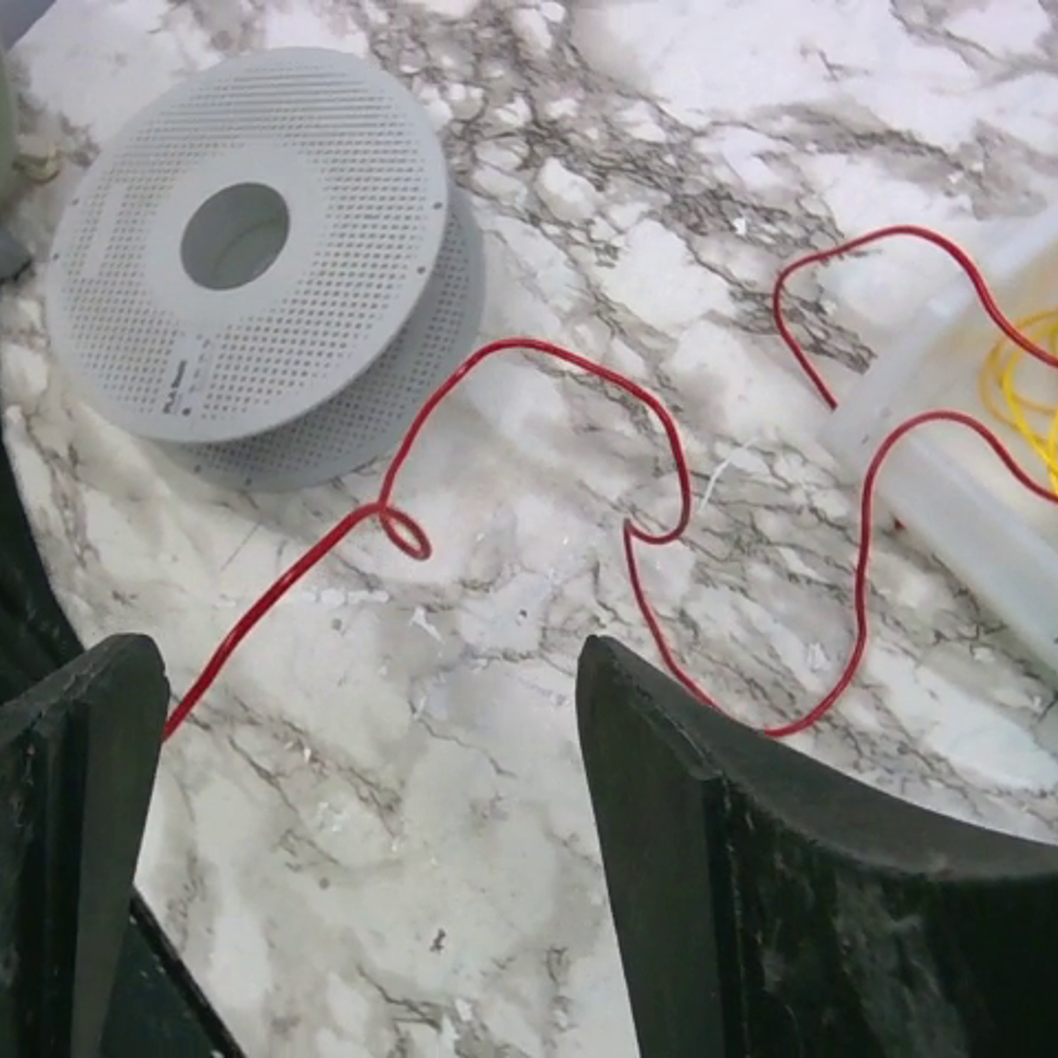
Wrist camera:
[request] Width of the spool please. Use inches.
[reply] 7.8 inches
[request] What's the camera depth reading for the spool, in inches?
[reply] 15.9 inches
